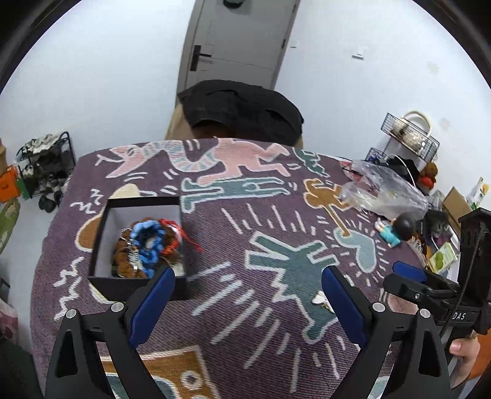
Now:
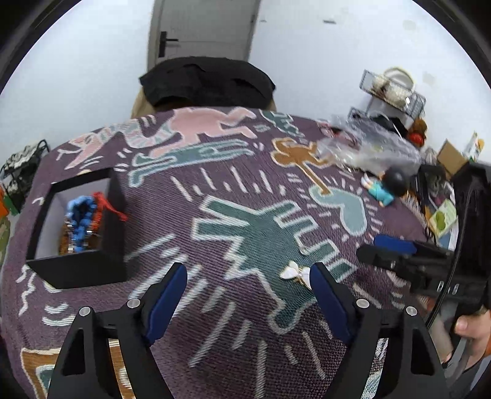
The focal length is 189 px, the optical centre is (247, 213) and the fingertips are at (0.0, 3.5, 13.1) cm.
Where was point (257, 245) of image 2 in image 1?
[295, 276]
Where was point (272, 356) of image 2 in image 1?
[303, 360]
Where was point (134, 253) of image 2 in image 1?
[195, 276]
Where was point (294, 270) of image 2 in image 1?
[322, 297]
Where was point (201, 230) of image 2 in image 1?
[252, 261]
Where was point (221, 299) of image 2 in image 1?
[269, 317]
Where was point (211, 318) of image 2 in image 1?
[262, 331]
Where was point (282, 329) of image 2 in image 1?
[311, 340]
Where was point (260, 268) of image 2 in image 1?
[298, 295]
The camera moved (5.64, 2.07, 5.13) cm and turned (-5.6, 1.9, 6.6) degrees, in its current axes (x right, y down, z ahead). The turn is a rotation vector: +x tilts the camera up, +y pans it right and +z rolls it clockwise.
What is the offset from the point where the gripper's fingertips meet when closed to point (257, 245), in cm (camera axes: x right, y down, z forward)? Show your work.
Same point in image 1: (295, 276)
Lens distortion: too large to triangulate
Estimated depth ~ 20.7 cm
Right of the camera = (x - centre x) * depth / focal length = (257 - 247) * 20.7 / 189 = 1.1 cm
Down from the camera = (y - centre y) * depth / focal length = (245 - 213) * 20.7 / 189 = 3.5 cm
Offset = (right, down, depth) - fingertips = (1.1, 3.5, 20.7) - (0.0, 3.5, 13.1) = (1.1, 0.0, 7.6) cm
Is that point where the fingertips would close? no
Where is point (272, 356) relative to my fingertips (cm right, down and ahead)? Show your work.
Same point in image 1: (303, 360)
Lens distortion: too large to triangulate
Estimated depth ~ 12.9 cm
Right of the camera ~ 2.2 cm
Down from the camera ~ 12.4 cm
Offset = (right, down, depth) - fingertips = (2.2, 12.4, 12.9) - (0.0, 3.5, 13.1) = (2.2, 8.9, -0.2) cm
Is that point where the fingertips would close? no
